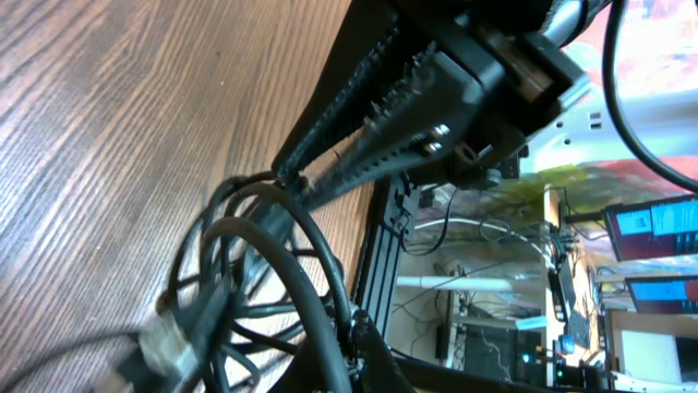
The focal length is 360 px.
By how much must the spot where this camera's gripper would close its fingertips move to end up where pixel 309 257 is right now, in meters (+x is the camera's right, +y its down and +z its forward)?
(-0.040, 0.027, 0.263)

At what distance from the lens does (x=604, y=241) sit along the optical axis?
1756 millimetres

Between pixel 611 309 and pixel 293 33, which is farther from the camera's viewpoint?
pixel 611 309

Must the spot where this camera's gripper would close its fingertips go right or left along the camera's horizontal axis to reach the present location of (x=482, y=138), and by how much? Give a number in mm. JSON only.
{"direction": "right", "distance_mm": 60}

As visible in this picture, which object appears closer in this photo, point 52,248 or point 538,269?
point 52,248

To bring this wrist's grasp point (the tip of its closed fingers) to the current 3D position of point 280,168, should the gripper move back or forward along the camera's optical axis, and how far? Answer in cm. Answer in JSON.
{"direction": "forward", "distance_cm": 5.0}

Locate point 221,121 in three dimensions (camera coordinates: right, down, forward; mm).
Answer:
(-108, -63, 297)

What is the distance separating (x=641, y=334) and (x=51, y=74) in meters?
3.993

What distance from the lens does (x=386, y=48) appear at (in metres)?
0.131

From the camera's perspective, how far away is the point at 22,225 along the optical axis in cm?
19.5

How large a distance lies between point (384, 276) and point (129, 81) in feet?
1.060

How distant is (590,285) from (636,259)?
0.484 metres

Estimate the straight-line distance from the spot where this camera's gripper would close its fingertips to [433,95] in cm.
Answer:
7.9

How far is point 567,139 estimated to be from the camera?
34.1cm

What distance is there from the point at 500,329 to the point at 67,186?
306.9 centimetres

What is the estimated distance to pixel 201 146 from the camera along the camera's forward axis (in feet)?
0.923

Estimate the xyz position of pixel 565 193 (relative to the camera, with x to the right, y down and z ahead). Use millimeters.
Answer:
(923, -15, 1509)

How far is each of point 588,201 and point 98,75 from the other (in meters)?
1.746

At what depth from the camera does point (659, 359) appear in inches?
111.09

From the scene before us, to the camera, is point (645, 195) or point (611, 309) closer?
point (645, 195)

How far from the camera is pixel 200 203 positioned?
0.276 metres

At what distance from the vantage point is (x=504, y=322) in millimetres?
2750

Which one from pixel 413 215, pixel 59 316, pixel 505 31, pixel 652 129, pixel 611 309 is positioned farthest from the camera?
pixel 611 309

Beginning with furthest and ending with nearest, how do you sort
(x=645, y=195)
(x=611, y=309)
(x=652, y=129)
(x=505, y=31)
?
1. (x=611, y=309)
2. (x=645, y=195)
3. (x=652, y=129)
4. (x=505, y=31)

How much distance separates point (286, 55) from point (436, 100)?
0.281 meters

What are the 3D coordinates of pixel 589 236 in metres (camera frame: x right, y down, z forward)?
(1.154, 0.189, 1.695)

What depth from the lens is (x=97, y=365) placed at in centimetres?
21.6
